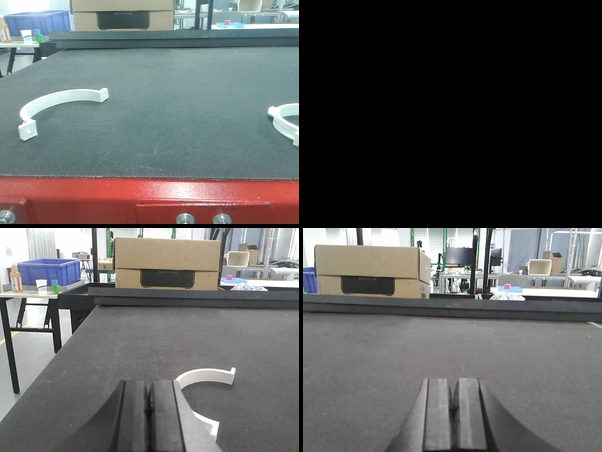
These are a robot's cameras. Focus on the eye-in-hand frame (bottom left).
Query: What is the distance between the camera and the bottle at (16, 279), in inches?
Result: ~55.7 in
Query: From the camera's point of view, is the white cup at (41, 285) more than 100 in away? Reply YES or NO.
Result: NO
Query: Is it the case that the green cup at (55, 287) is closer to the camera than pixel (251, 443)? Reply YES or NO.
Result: NO
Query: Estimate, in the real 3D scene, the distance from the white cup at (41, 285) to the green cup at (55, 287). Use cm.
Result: ~9.6 cm
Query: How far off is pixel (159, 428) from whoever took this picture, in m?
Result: ~0.078 m
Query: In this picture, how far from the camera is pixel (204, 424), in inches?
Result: ~12.1 in
